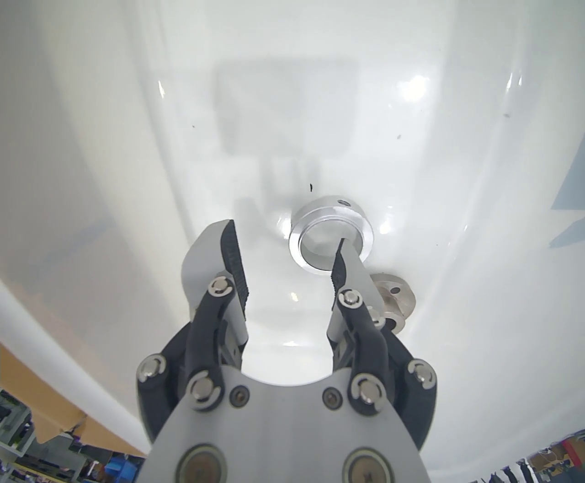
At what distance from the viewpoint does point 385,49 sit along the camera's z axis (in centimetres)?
9.1

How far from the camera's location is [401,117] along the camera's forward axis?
105 millimetres

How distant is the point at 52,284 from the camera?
103 mm

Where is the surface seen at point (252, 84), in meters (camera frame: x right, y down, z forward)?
(-0.015, -0.076, 0.101)

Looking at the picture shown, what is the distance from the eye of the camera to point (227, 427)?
0.171 feet

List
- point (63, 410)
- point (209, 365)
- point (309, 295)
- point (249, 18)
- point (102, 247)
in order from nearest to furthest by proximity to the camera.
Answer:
point (209, 365) < point (249, 18) < point (102, 247) < point (309, 295) < point (63, 410)

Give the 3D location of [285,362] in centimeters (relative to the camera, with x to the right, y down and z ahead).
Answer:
(0.1, 12.4, 22.9)

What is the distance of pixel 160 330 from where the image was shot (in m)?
0.18

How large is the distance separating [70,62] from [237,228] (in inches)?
4.74

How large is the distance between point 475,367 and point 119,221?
357 mm

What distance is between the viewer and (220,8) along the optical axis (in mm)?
86

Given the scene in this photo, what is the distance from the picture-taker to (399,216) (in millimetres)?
134

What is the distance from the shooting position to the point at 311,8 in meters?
0.09

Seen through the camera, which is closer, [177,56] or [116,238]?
[177,56]

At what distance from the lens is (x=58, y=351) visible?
0.213ft

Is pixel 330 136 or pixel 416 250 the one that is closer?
pixel 330 136

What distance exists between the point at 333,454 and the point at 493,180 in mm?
153

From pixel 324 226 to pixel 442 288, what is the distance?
4.29 inches

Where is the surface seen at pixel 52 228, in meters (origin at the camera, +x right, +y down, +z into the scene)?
(-0.120, -0.008, 0.105)

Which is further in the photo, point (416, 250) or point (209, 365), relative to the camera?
point (416, 250)

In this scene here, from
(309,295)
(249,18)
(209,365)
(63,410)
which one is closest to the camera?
(209,365)

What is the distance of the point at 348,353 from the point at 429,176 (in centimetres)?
10.7

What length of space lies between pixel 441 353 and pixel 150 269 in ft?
0.90
